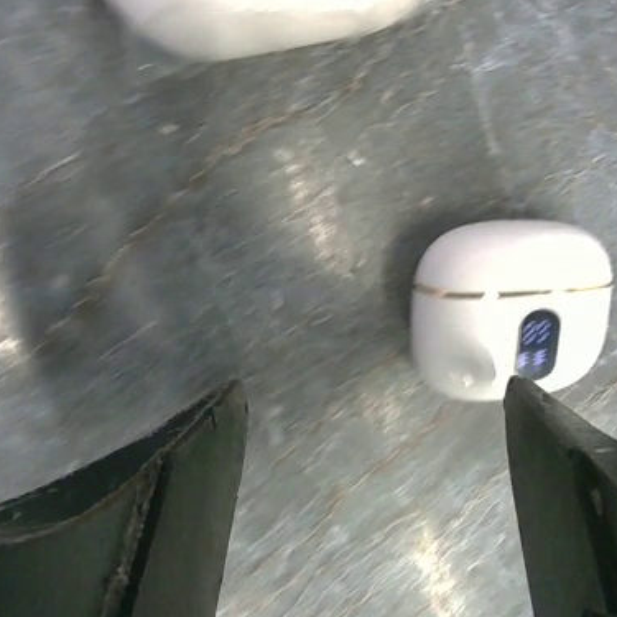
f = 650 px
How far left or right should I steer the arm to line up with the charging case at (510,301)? Right by 3.1 cm.
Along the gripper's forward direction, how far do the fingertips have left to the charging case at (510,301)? 1.8 cm.
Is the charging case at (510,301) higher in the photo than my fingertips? Yes.
